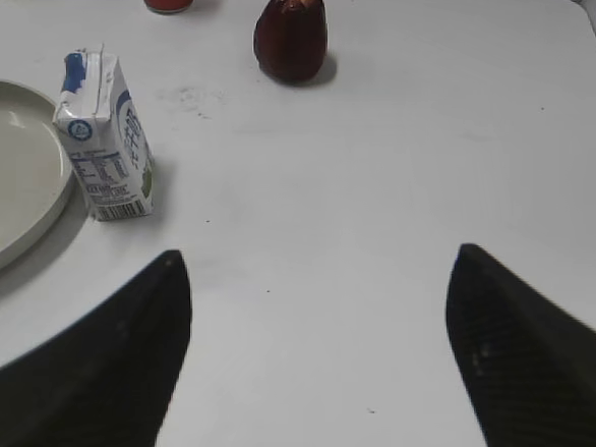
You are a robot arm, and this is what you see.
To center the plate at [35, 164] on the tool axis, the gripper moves 8.5 inches to the left and 2.9 inches down.
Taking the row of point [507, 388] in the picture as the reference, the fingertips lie above it.
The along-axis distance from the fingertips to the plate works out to 10.4 inches.
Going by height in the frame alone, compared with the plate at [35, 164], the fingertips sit lower.
